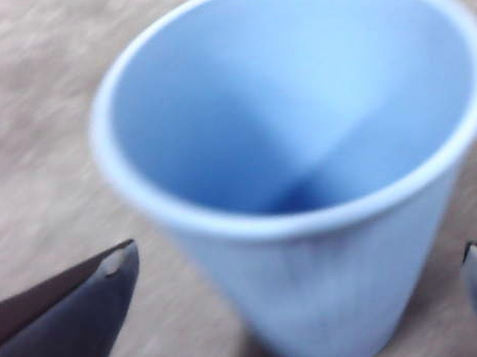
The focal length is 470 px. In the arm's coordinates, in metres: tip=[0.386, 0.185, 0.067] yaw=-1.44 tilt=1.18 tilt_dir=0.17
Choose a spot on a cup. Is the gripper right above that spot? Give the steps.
Cup: pixel (291, 121)
Where the gripper would land: (314, 336)
Gap right in the picture ≈ -0.003 m
Gap up in the picture ≈ 0.038 m
Picture right, in the arm's axes = (cos(yaw), sin(yaw)) = (cos(-1.44), sin(-1.44)) = (0.130, -0.991)
Picture up, in the arm's axes = (-sin(yaw), cos(yaw)) = (0.991, 0.130)
Move = gap right · picture right + gap up · picture up = -0.003 · (0.130, -0.991) + 0.038 · (0.991, 0.130) = (0.037, 0.008) m
Goal = tip + move = (0.386, 0.185) + (0.037, 0.008) = (0.423, 0.193) m
Length of the move = √(0.037² + 0.008²) = 0.038 m
Lined up (within 0.02 m)? 0.038 ≥ 0.02, so no
